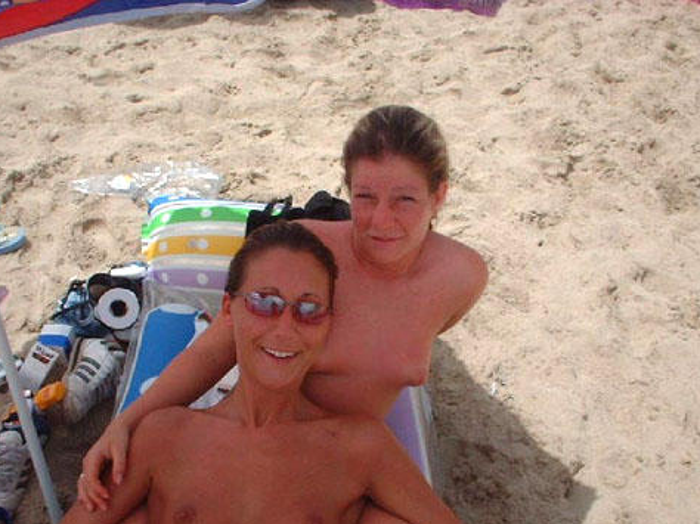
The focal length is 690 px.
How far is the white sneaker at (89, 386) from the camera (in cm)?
269.3
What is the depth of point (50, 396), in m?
2.570
